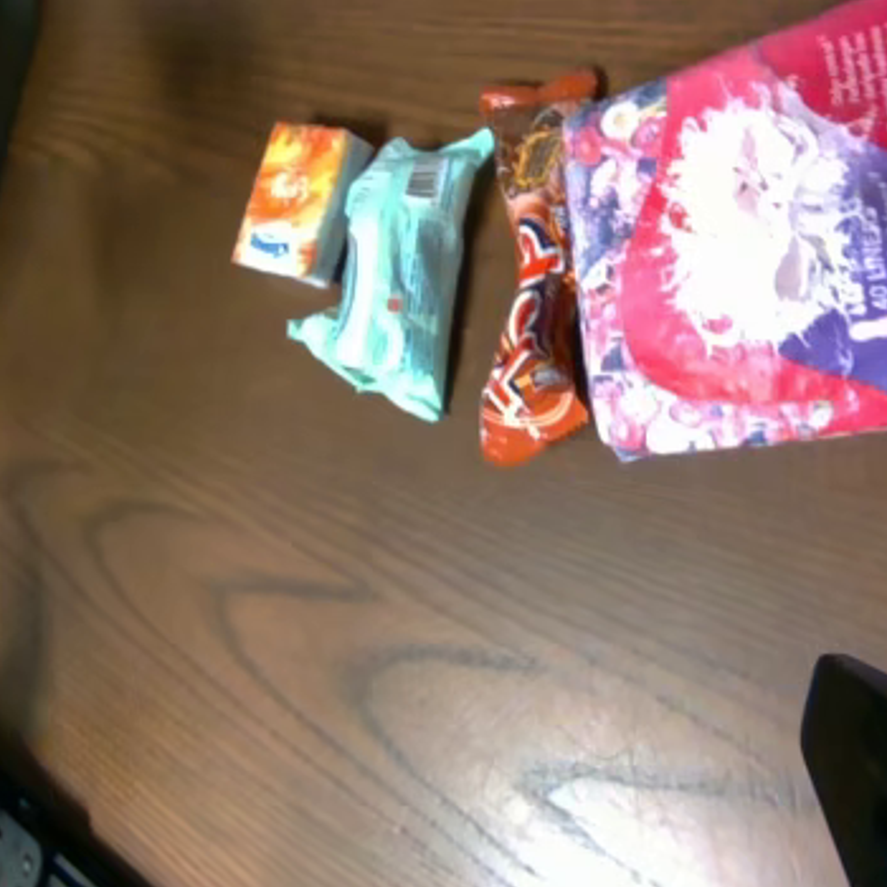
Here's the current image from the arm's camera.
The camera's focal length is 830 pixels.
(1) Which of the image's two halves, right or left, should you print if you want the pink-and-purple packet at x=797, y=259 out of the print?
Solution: Left
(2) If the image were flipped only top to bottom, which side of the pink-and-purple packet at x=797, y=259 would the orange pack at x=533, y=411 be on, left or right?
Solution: Left
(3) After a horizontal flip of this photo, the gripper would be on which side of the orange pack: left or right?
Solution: Right
